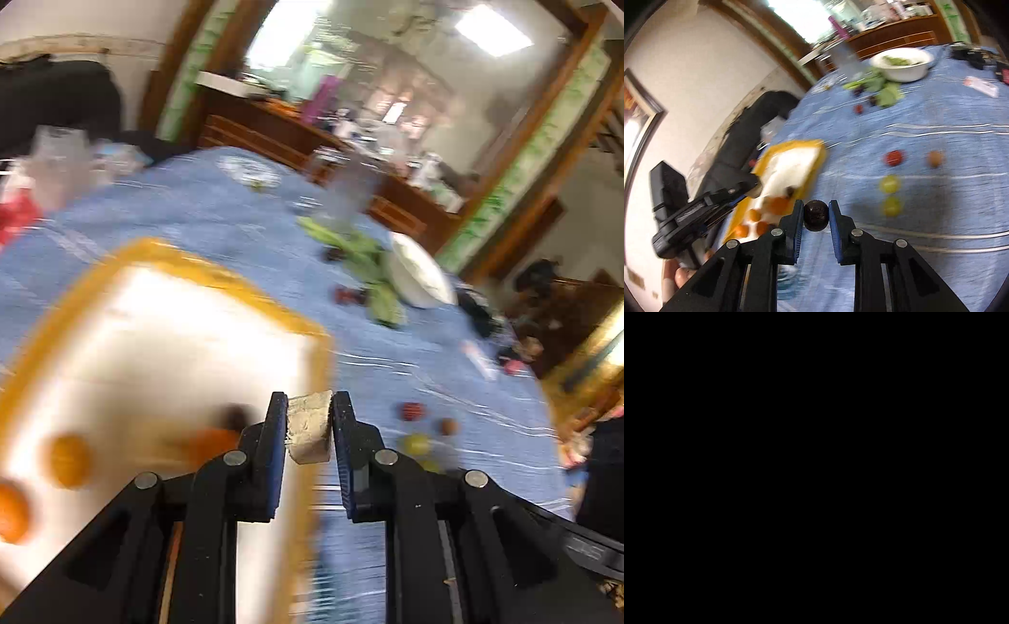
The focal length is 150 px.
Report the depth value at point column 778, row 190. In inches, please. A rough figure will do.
Approx. 13 inches

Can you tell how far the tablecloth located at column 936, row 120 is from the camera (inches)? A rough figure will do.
Approx. 6 inches

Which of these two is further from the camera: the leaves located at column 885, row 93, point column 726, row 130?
Point column 726, row 130

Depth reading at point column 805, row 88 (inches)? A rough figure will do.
Approx. 58 inches

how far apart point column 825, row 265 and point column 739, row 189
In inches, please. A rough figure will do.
Approx. 6 inches

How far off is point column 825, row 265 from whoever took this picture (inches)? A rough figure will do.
Approx. 6 inches

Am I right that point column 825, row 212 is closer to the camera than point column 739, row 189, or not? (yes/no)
Yes

